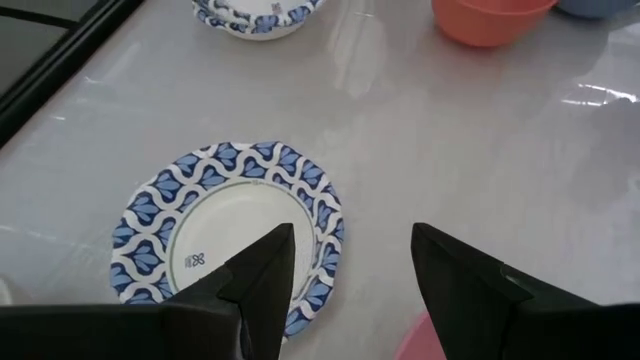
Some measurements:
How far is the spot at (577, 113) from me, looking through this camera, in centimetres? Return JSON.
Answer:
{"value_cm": 42.2}
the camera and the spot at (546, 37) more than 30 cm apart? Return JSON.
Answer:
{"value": true}
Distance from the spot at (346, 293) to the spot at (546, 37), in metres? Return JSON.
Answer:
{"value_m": 0.510}
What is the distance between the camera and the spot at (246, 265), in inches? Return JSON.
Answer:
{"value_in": 2.9}
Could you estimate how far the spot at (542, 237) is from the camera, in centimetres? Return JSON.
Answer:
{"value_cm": 33.1}
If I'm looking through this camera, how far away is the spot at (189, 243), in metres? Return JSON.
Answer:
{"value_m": 0.310}
